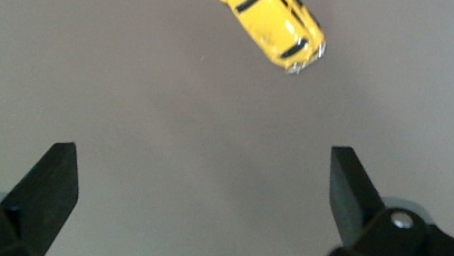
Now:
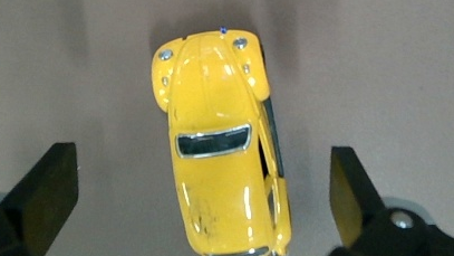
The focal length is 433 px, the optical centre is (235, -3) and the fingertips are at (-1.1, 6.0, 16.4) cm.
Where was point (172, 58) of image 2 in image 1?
out of view
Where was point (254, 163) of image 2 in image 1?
[277, 0]
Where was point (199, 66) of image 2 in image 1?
out of view
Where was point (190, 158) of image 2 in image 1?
[245, 12]
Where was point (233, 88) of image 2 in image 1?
out of view
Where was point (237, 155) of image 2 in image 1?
out of view
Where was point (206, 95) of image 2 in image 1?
out of view
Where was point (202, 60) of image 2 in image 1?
out of view
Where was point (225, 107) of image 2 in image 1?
out of view
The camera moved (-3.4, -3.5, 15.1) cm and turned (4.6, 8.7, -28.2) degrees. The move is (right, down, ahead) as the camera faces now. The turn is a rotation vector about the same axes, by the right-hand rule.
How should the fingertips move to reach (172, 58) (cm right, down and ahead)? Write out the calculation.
Match in image 1: out of view, so can't triangulate
Depth by eye ≈ 17.4 cm
Right of the camera = (x - centre x) · depth / focal length = (172 - 235) · 17.4 / 433 = -2.5 cm
Down from the camera = (y - centre y) · depth / focal length = (58 - (-3)) · 17.4 / 433 = 2.5 cm
Offset = (right, down, depth) - fingertips = (-2.5, 2.5, 17.4) - (-1.1, 6.0, 16.4) = (-1.4, -3.5, 1.0) cm
Between the fingers? no
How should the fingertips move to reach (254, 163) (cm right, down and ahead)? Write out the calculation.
Match in image 1: (277, 0)
Lens distortion: small
Corrected for the turn = (277, 0) rotated by (-4.6, -8.7, 28.2) degrees = (199, 37)
Parallax in y = 37 - 163 = -126 px
Pixels from centre = 37 - (-3) = 40 px
Depth = (focal length · move down - pixels from centre · move ahead) / parallax = (433 · (-3.5) - 40 · 15.1) / (-126) = (-1515.5 - 604) / (-126) = -2119.5 / (-126) = 16.8 cm
Right of the camera = (x - centre x) · depth / focal length = (254 - 235) · 16.8 / 433 = 0.7 cm
Down from the camera = (y - centre y) · depth / focal length = (163 - (-3)) · 16.8 / 433 = 6.4 cm
Offset = (right, down, depth) - fingertips = (0.7, 6.4, 16.8) - (-1.1, 6.0, 16.4) = (1.8, 0.4, 0.4) cm
Between the fingers? yes
